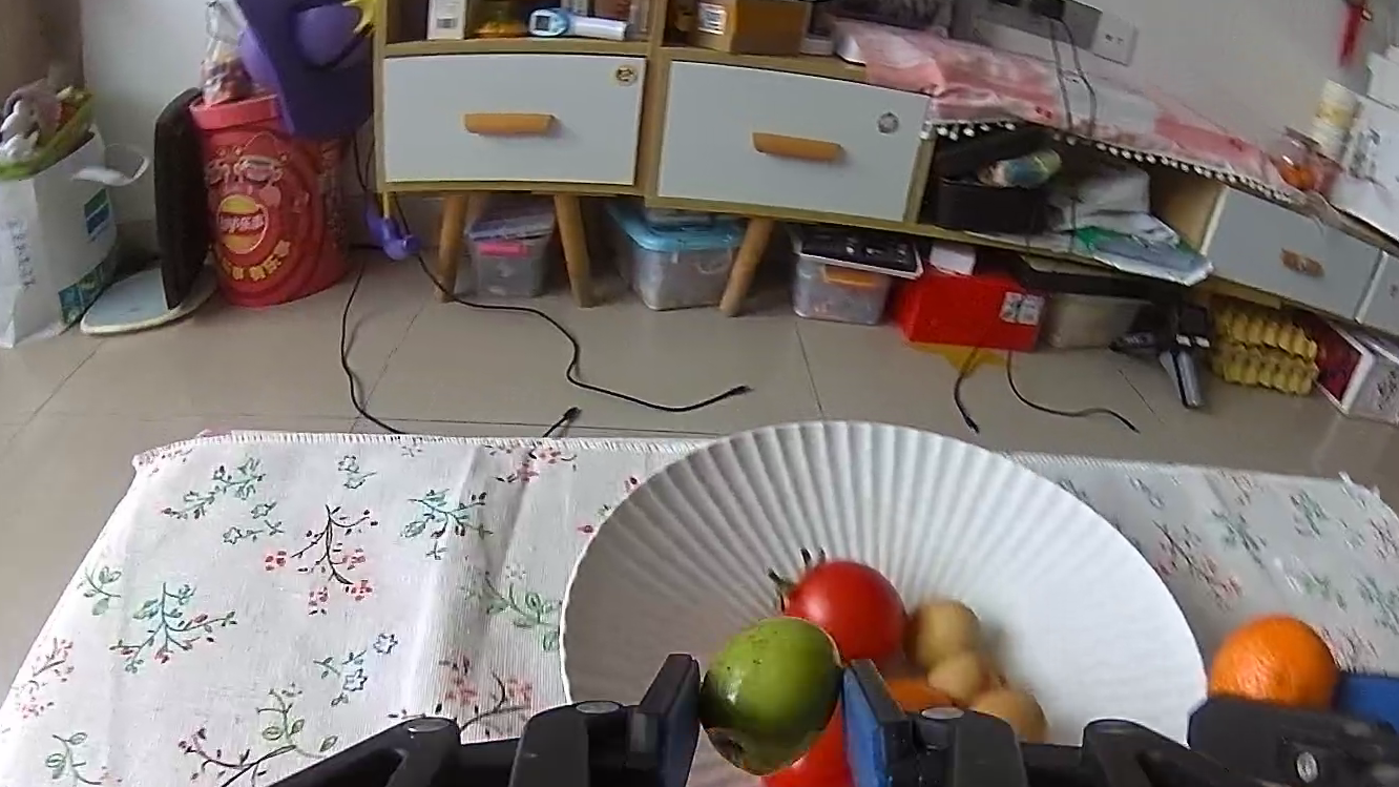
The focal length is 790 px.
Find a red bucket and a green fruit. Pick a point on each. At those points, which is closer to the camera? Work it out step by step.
Red bucket: at (275, 190), depth ≈ 95.8 cm
Green fruit: at (771, 684), depth ≈ 14.2 cm
Depths: 14.2 < 95.8
Closer to the camera: green fruit
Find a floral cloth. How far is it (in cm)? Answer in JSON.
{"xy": [275, 599], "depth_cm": 25.7}
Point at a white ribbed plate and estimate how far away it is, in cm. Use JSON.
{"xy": [1086, 627], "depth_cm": 26.8}
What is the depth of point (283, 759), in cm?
20.9
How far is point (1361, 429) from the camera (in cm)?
135.9
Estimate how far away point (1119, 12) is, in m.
1.131
